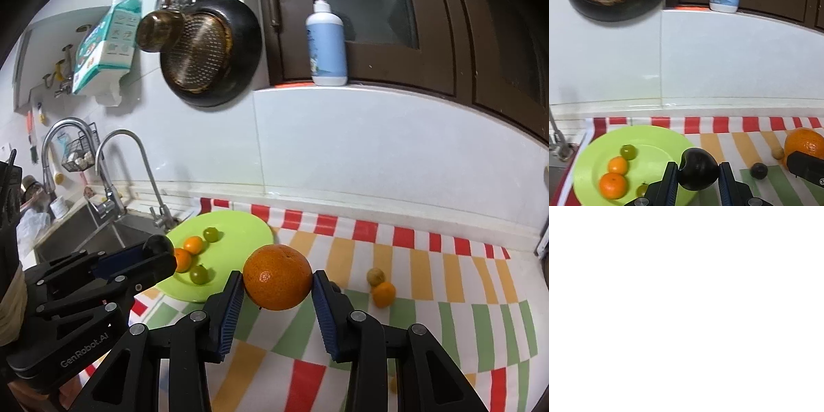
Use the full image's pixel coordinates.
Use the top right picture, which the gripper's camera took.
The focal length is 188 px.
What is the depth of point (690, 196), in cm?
24.6
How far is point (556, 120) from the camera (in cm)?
36.1
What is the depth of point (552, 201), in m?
0.214
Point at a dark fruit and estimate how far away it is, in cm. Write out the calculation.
Pixel: (699, 169)
Edge pixels: (695, 191), (703, 149)
Size in the image = √((703 − 695)² + (191 − 149)²) = 43 px
Real size ≈ 2.8 cm
Depth = focal length × real size / size in the image = 188 × 2.8 / 43 = 12.2 cm
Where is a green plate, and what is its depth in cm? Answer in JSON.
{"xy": [657, 136], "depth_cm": 35.7}
